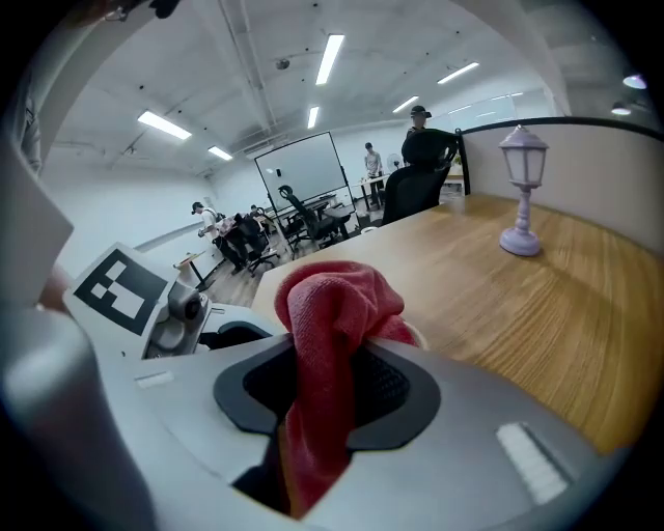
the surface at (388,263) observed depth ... 27.7 centimetres
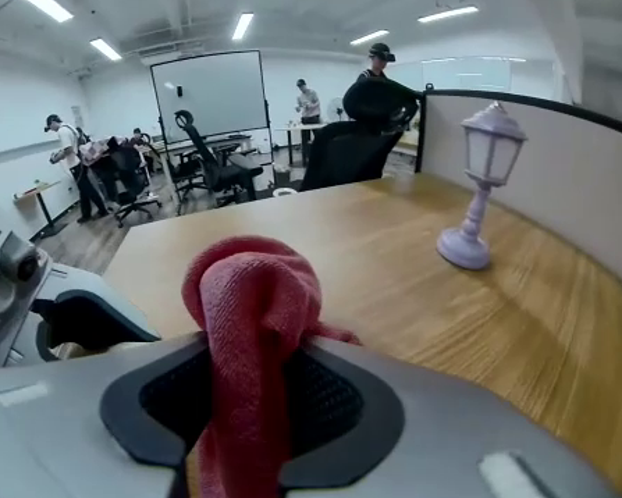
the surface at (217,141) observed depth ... 221.2 centimetres
